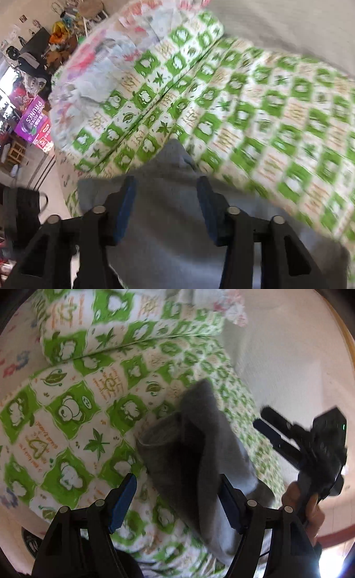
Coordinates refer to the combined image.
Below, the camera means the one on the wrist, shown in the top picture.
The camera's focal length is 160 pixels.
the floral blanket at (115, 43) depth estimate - 207mm
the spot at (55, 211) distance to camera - 961mm
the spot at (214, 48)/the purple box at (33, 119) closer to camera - The spot at (214, 48)
